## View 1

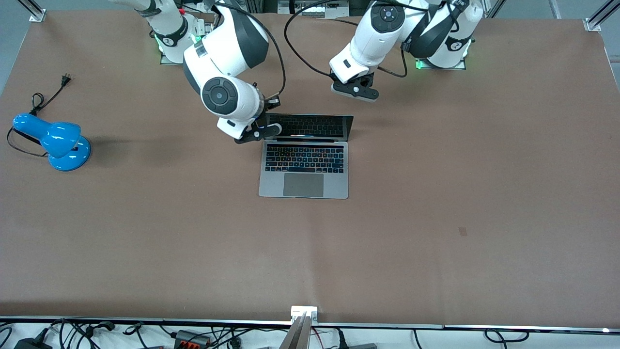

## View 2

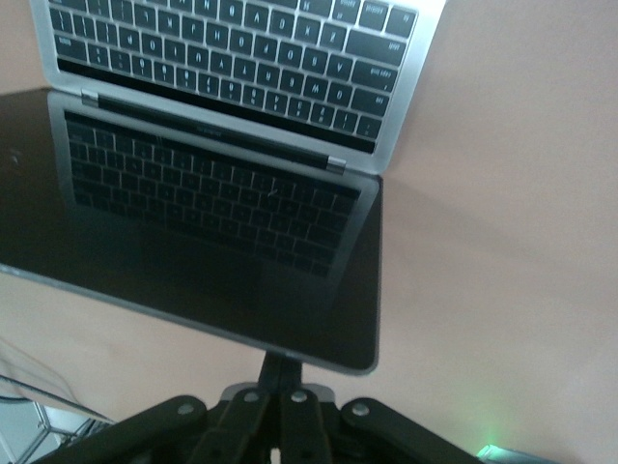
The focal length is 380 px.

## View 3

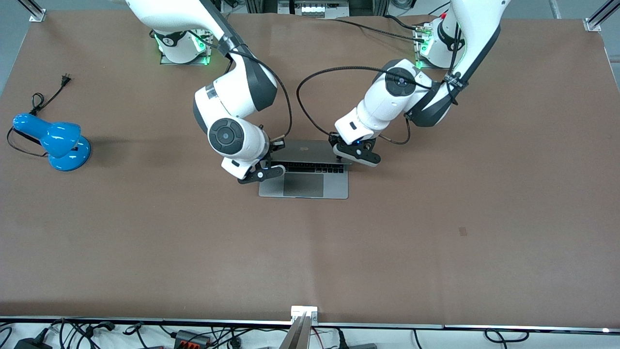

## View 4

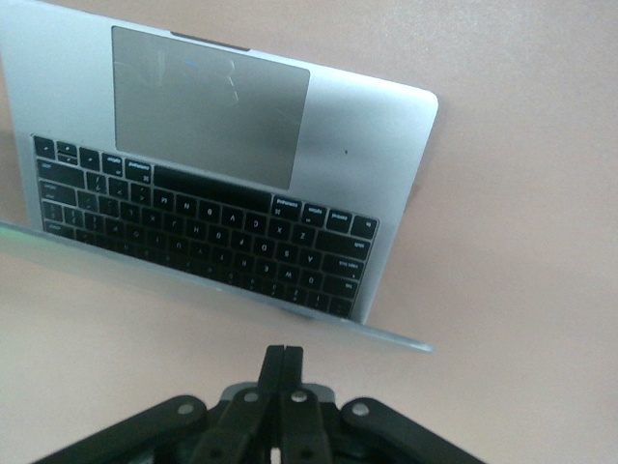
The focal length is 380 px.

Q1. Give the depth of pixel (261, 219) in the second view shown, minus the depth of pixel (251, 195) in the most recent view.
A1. -6.6 centimeters

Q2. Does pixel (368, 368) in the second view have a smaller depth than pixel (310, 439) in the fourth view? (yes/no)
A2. No

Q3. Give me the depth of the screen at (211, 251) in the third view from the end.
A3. About 17.5 centimeters

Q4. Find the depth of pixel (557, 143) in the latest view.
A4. About 24.3 centimeters

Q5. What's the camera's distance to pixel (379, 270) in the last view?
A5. About 28.9 centimeters

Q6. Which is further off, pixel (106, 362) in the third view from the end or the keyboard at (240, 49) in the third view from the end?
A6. Pixel (106, 362) in the third view from the end

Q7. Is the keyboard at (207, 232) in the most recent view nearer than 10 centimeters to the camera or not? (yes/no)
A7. No

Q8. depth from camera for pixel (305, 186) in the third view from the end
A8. About 26.5 centimeters

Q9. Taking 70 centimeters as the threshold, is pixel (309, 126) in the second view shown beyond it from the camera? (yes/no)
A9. No

